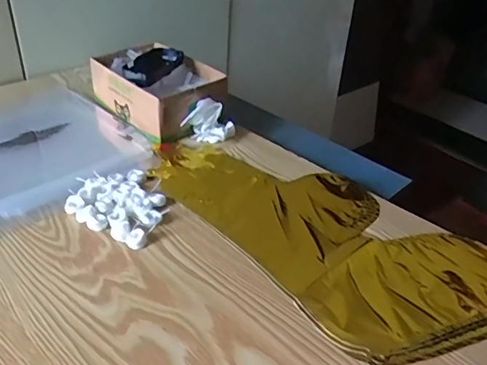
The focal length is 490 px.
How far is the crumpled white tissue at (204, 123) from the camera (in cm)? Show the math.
Endpoints: (196, 102), (233, 136)
Physical span: about 6.9 cm
Span in the image = sqrt((233 - 196)^2 + (136 - 102)^2) = 50 px
Distance = focal length * physical span / span in the image = 490 * 6.9 / 50 = 67.6 cm
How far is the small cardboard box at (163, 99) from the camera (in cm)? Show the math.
Endpoints: (90, 59), (226, 93)
Physical span: about 21.0 cm
Span in the image = sqrt((226 - 90)^2 + (93 - 59)^2) = 140 px
Distance = focal length * physical span / span in the image = 490 * 21.0 / 140 = 73.5 cm
